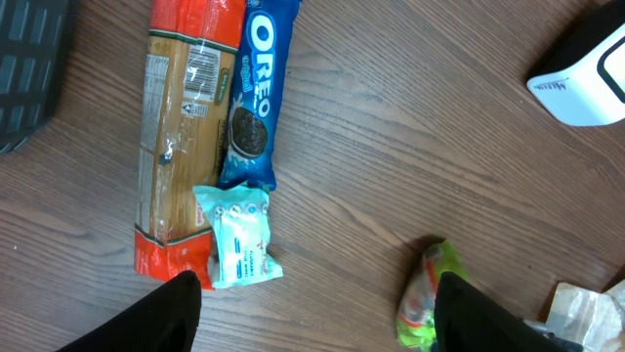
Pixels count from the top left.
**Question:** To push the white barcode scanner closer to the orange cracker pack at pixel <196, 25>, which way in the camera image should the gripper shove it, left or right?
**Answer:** Left

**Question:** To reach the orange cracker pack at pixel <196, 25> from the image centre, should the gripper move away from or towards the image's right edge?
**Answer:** Away from

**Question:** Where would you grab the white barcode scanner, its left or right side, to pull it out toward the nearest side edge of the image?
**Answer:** Right

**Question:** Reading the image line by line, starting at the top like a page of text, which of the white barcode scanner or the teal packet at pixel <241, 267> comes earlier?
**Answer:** The white barcode scanner

